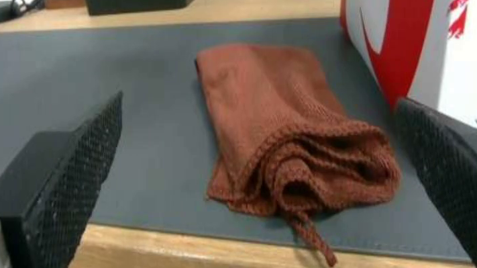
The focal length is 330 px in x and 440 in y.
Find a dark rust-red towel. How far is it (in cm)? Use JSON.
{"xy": [294, 160], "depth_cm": 15.8}
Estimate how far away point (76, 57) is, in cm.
47.9
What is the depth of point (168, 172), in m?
0.22
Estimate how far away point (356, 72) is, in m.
0.33
